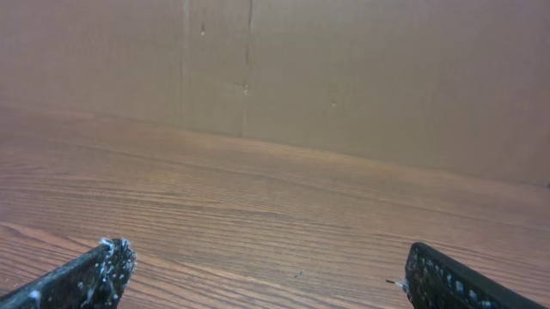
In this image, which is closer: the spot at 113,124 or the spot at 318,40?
the spot at 318,40

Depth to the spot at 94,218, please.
36.0 centimetres

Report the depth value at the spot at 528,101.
52.2 centimetres

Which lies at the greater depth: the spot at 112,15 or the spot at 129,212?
the spot at 112,15

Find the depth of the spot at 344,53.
54.6 centimetres

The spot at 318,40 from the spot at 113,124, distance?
49.5 centimetres

